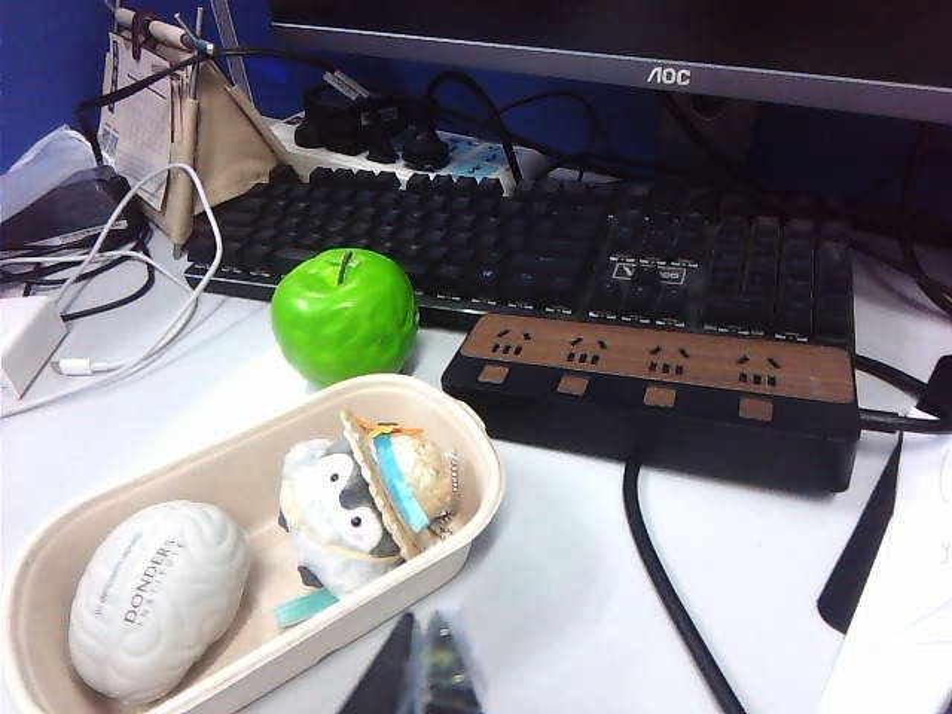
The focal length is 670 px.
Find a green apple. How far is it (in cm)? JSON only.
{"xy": [344, 314], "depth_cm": 34.9}
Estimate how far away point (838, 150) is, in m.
0.481
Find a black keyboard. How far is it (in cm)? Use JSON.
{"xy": [564, 246], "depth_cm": 42.5}
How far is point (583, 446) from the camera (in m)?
0.341
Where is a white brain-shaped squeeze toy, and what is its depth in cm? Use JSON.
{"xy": [158, 594], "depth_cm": 24.5}
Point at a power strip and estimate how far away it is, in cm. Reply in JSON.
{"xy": [655, 396], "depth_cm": 32.3}
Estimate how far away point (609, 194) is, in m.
0.460
